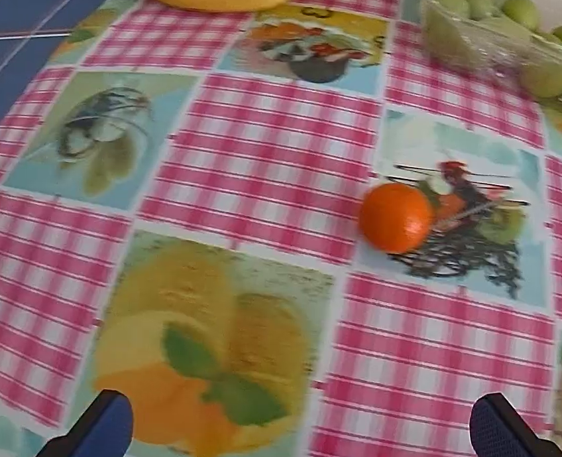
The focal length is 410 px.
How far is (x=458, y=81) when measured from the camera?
0.907ft

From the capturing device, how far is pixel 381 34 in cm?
30.8

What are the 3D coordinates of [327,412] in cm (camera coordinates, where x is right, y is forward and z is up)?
(2.1, 17.2, -8.4)

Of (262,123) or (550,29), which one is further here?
(550,29)

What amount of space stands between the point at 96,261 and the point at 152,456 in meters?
0.109

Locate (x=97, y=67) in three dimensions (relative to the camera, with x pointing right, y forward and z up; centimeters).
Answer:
(-15.0, 29.2, 13.5)

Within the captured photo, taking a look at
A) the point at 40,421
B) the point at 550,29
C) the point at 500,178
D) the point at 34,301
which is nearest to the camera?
the point at 40,421

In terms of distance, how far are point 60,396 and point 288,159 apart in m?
0.184

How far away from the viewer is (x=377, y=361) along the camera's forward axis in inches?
7.18

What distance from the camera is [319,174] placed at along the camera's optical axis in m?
0.234

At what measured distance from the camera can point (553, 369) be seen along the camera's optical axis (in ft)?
0.573

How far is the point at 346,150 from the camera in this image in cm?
24.2

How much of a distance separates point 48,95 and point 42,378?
223 millimetres

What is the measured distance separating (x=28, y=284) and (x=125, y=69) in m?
0.178

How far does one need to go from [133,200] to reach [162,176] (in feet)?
0.074

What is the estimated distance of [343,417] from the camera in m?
0.170

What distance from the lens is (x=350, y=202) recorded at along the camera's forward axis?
225 millimetres

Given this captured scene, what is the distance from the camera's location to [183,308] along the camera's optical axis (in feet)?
0.647

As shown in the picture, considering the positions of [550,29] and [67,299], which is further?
[550,29]

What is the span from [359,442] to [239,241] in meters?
0.117

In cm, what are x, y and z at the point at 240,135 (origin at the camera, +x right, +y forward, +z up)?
(-2.6, 24.9, 5.8)

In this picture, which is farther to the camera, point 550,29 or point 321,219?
point 550,29

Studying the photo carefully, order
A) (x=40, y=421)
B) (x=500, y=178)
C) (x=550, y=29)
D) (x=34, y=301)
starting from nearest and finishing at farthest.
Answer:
1. (x=40, y=421)
2. (x=34, y=301)
3. (x=500, y=178)
4. (x=550, y=29)
